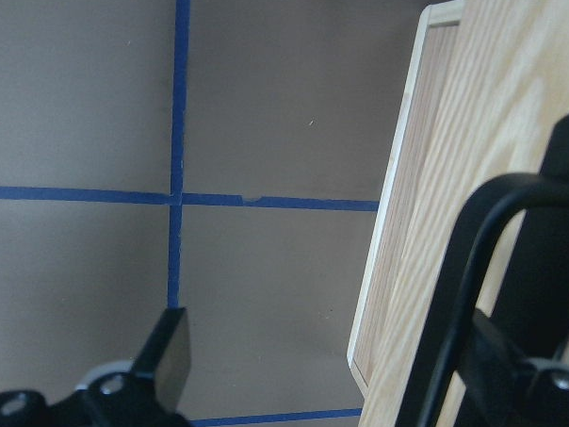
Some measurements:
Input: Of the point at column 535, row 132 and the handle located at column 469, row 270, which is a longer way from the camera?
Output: The point at column 535, row 132 is more distant.
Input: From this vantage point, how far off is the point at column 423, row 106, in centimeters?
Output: Its depth is about 33.7 centimeters.
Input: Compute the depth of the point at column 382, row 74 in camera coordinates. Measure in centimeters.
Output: It's about 35.9 centimeters away.
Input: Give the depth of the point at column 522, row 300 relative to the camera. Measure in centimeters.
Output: Approximately 14.9 centimeters.
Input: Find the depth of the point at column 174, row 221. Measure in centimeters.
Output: I'd say 36.8 centimeters.
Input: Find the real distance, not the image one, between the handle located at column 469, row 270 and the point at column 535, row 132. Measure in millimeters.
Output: Around 82 millimeters.
